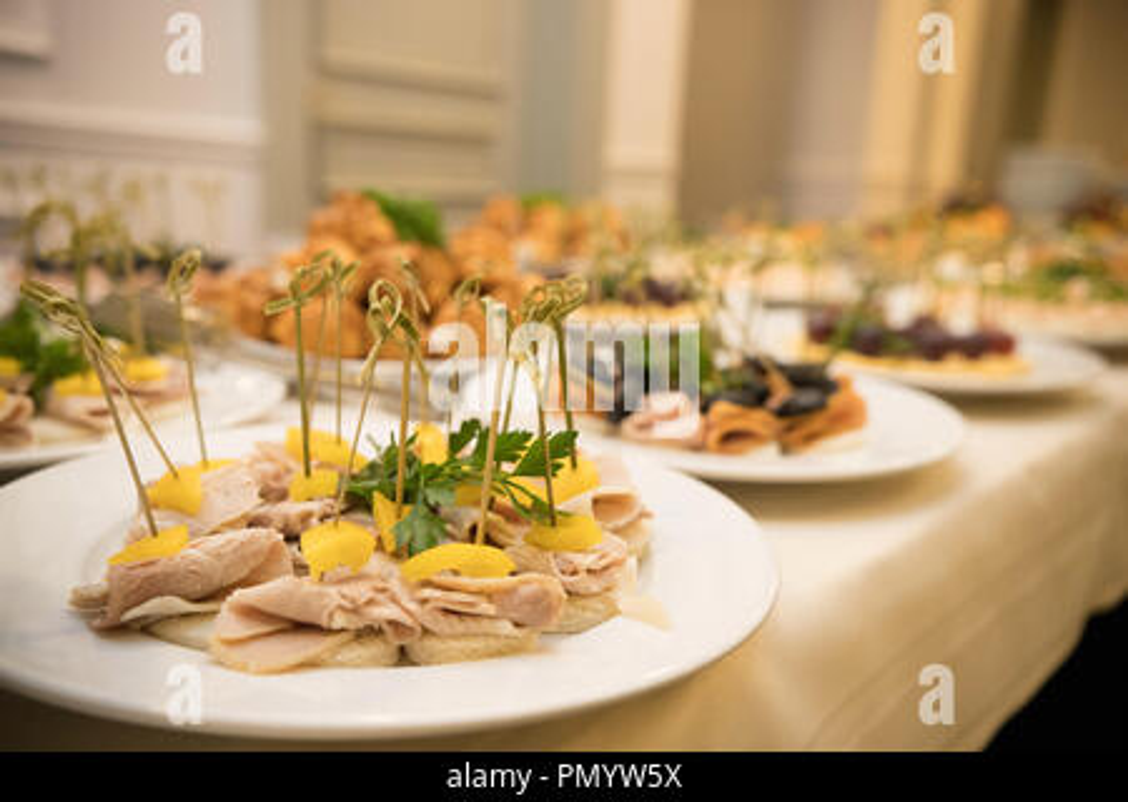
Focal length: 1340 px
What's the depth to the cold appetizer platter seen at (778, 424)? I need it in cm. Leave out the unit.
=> 70.4
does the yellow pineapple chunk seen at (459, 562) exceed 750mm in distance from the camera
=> No
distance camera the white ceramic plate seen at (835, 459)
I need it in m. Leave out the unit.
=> 0.682
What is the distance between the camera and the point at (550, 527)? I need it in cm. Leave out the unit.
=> 50.4
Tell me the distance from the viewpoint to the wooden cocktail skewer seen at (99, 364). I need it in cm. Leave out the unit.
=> 47.7
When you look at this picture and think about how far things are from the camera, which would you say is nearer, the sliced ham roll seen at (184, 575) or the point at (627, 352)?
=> sliced ham roll seen at (184, 575)
